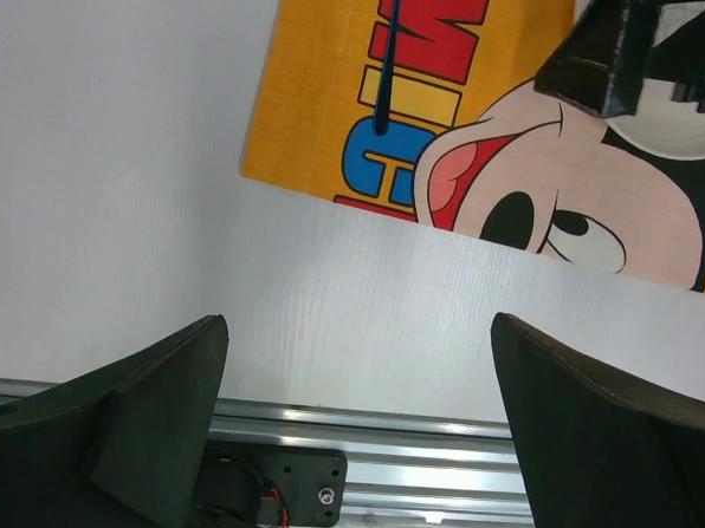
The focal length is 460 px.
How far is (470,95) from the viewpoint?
13.29 inches

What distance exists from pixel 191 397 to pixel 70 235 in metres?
0.275

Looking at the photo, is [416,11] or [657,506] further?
[416,11]

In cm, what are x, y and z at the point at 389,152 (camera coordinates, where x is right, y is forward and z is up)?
(2.8, 34.2, 8.2)

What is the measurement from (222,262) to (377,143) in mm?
146

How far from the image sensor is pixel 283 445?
387 millimetres

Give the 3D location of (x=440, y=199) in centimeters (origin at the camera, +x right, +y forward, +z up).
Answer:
(6.7, 35.2, 5.0)

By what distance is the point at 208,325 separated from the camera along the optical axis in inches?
5.23

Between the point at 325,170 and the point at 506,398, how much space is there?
241 mm

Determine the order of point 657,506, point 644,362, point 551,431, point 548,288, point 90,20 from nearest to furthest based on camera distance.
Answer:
point 657,506 → point 551,431 → point 90,20 → point 548,288 → point 644,362

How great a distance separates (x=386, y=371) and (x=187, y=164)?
8.78 inches

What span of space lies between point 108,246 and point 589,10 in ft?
1.114

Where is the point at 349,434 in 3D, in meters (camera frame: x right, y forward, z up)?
(-0.002, 0.391, -0.145)

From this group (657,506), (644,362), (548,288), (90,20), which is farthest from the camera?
(644,362)

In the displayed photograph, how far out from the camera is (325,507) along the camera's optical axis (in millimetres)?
396

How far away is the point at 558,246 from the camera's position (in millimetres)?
371

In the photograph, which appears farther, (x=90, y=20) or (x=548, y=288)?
(x=548, y=288)

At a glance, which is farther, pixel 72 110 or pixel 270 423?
pixel 270 423

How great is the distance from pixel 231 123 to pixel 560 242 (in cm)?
27.0

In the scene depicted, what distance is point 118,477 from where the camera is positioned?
0.084 meters

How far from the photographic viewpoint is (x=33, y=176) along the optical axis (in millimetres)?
321

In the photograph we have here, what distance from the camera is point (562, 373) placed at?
0.313ft

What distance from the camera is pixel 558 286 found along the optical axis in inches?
15.00
